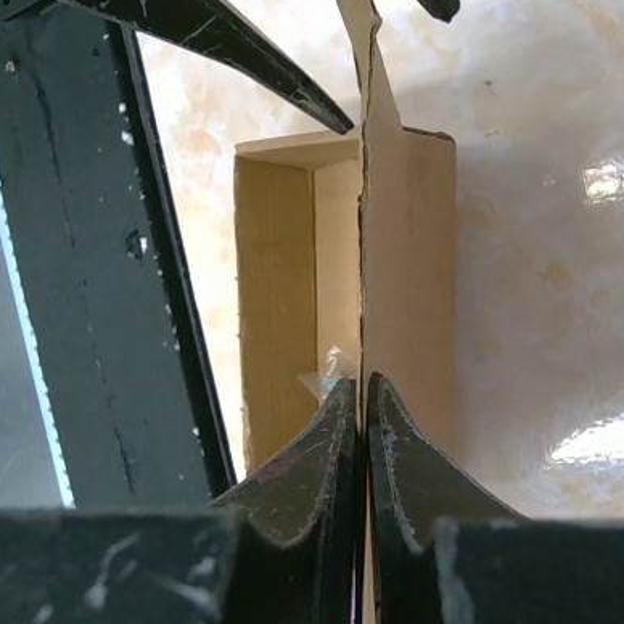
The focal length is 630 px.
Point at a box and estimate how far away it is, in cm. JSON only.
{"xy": [343, 217], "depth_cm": 32.9}
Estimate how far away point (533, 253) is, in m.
0.30
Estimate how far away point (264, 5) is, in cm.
34.0
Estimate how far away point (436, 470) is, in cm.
9.2
